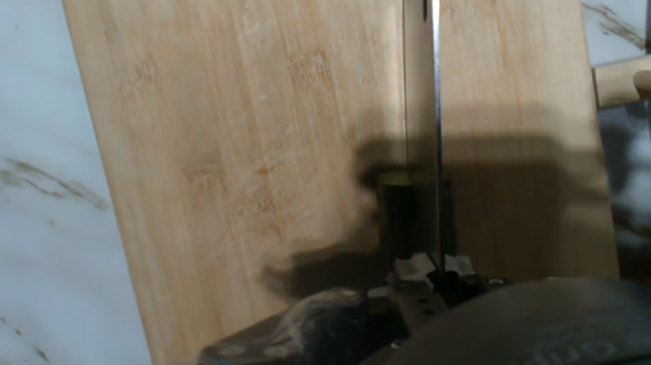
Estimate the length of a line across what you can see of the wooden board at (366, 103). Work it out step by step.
True size ~ 23.3 cm
Opposite edges: (102, 156), (587, 59)
Size in the image = sqrt((587 - 102)**2 + (156 - 59)**2) = 495 px
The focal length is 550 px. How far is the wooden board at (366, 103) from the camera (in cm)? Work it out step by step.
Depth = focal length * true size / size in the image = 550 * 23.3 / 495 = 25.9 cm
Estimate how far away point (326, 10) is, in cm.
25.7
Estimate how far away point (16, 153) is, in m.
0.288
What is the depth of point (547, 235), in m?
0.268
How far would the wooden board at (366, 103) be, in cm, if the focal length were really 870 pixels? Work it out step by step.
Depth = focal length * true size / size in the image = 870 * 23.3 / 495 = 41.0 cm
